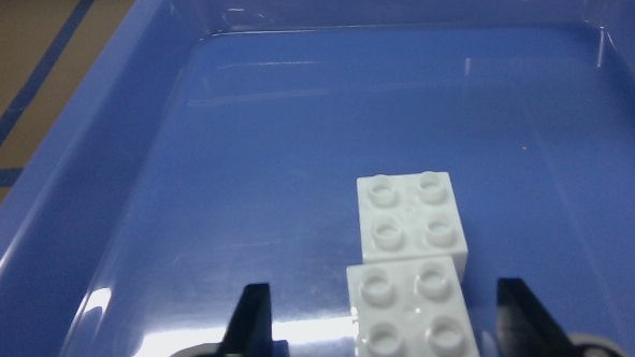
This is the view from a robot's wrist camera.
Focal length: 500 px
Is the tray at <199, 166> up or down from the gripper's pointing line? It's up in the gripper's frame.
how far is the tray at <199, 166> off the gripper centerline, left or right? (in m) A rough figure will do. It comes to 0.07m left.
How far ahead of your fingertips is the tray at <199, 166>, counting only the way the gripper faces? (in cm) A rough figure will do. The tray at <199, 166> is 5cm ahead.
